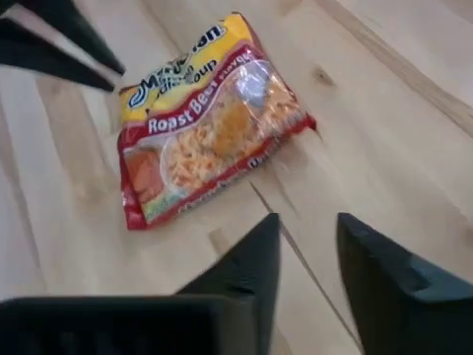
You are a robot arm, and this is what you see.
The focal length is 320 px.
Question: gap between jaw tips and the packet?
Answer: About 13.1 cm.

